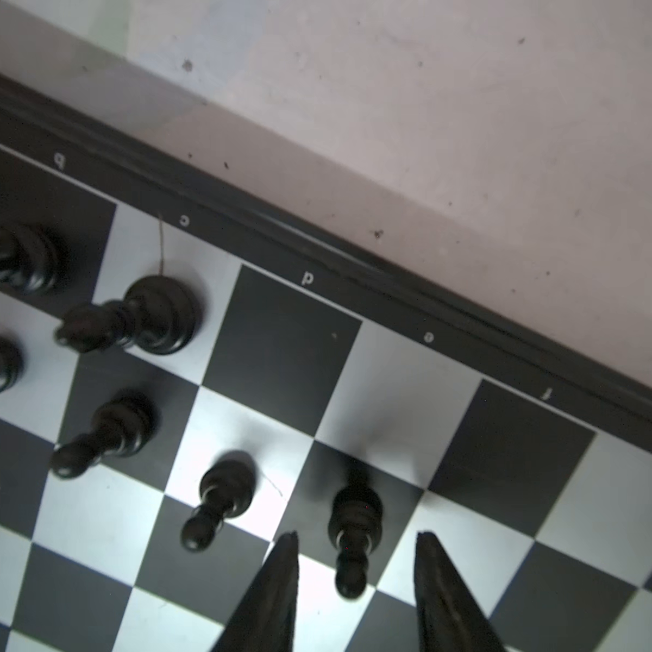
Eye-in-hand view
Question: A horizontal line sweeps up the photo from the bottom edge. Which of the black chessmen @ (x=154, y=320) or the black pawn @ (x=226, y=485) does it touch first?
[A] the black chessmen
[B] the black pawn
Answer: B

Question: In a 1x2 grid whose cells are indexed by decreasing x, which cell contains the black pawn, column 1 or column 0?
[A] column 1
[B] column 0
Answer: A

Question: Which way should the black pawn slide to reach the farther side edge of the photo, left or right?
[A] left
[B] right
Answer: B

